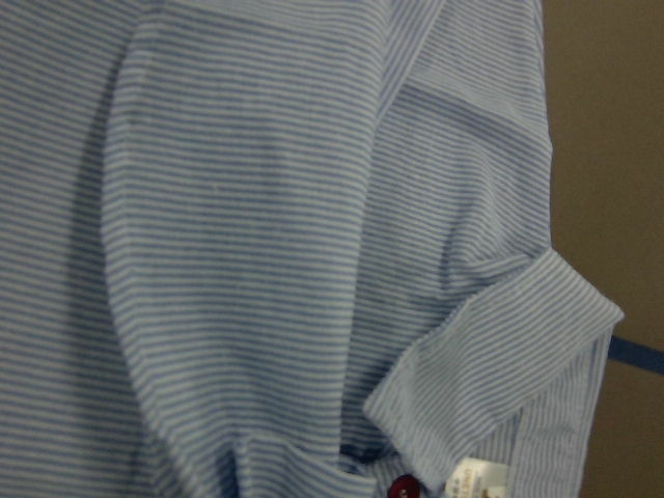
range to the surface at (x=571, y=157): 204 millimeters
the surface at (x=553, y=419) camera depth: 185 millimeters
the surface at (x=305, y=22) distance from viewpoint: 153 millimeters
